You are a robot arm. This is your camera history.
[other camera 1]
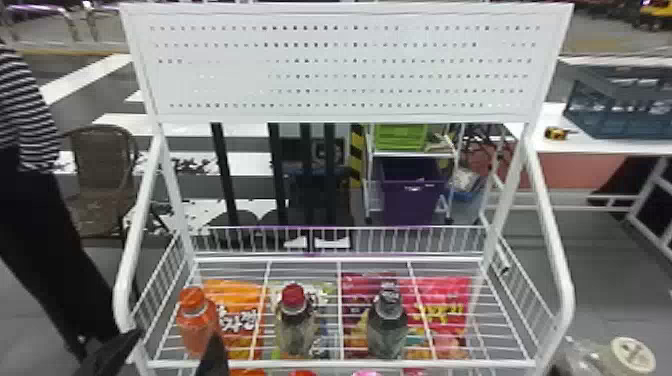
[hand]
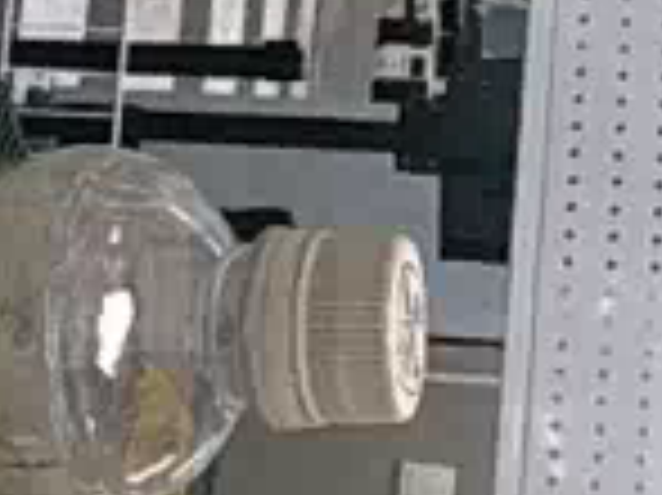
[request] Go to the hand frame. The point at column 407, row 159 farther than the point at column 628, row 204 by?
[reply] 3.2 feet
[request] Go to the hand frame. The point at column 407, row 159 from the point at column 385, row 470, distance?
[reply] 3.0 feet
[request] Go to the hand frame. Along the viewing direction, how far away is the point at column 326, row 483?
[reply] 7.3 feet
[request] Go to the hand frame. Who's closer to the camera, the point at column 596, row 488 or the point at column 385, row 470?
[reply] the point at column 596, row 488
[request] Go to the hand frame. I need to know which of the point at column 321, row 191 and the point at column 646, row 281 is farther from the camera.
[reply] the point at column 321, row 191
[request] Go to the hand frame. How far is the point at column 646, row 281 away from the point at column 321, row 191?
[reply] 6.2 feet
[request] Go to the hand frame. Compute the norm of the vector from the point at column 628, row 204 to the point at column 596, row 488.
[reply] 0.5 feet
